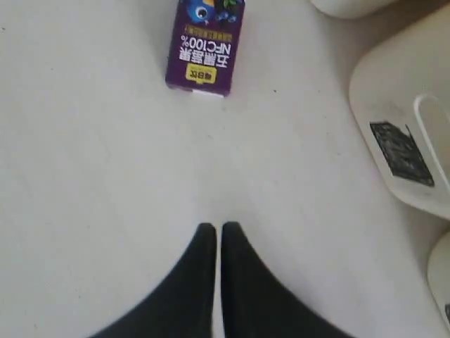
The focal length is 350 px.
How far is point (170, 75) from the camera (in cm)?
26.1
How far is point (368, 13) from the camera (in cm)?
29.3
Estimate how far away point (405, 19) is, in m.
0.315
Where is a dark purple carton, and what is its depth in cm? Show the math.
Pixel: (204, 44)
Edge pixels: (172, 37), (237, 49)
Size in pixels = √((237 - 172)² + (49 - 37)²) = 66 px
Real size ≈ 4.9 cm
Distance = focal length · real size / size in pixels = 350 · 4.9 / 66 = 26.0 cm
